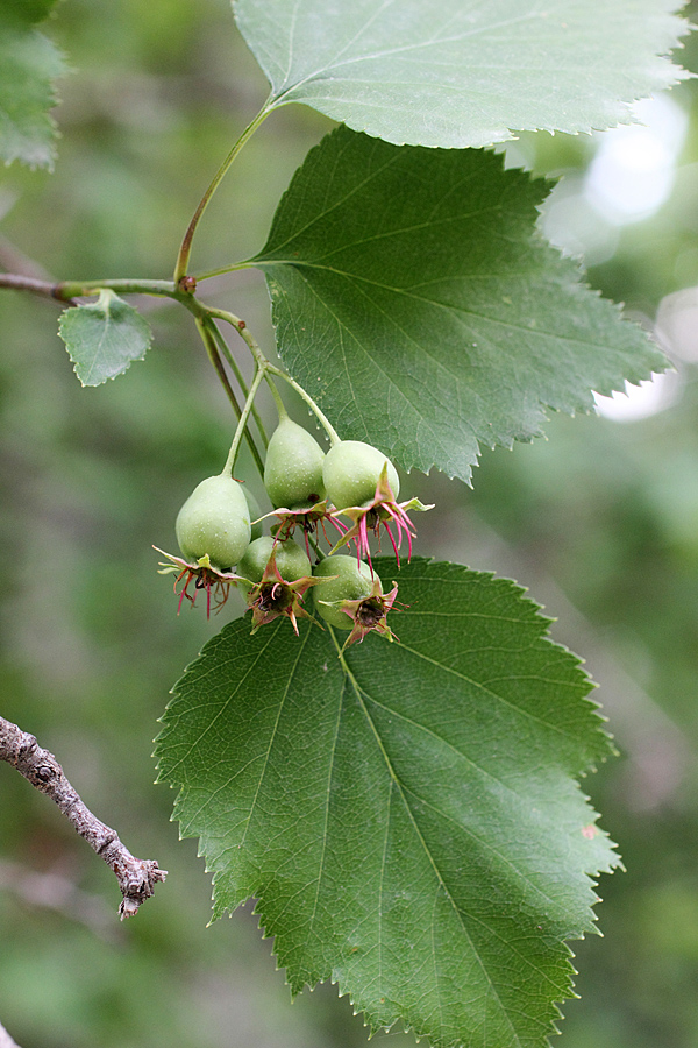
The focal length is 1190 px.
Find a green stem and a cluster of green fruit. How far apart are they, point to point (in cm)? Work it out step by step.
Green stem: pixel (208, 195), depth ≈ 16.3 cm
Cluster of green fruit: pixel (305, 509), depth ≈ 14.5 cm
Gap across the image ≈ 4.5 cm
Depth gap = 16.3 − 14.5 = 1.8 cm
Total distance = √(gap across the image² + depth gap²) = √(4.5² + 1.8²) = 4.8 cm
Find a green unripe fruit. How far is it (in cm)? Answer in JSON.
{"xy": [214, 523], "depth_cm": 14.0}
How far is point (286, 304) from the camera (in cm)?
16.6
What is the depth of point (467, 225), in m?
0.167
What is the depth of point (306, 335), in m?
0.164
